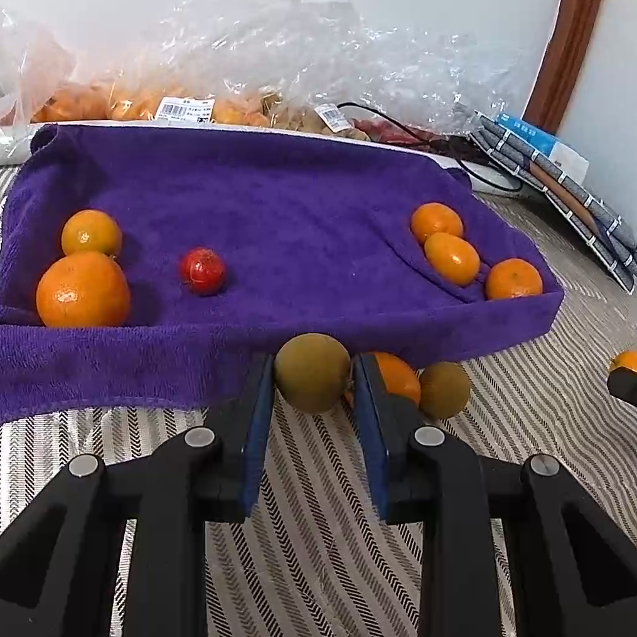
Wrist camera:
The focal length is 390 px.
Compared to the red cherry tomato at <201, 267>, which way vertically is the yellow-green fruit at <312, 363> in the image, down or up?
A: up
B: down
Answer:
B
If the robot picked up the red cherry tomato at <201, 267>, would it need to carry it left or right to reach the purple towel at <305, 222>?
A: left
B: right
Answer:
B
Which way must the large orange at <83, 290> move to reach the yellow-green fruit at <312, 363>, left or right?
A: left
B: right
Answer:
B
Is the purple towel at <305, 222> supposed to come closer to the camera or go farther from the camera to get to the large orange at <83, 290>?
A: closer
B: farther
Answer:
A
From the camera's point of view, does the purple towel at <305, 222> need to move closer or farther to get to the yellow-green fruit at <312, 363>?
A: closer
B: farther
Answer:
A
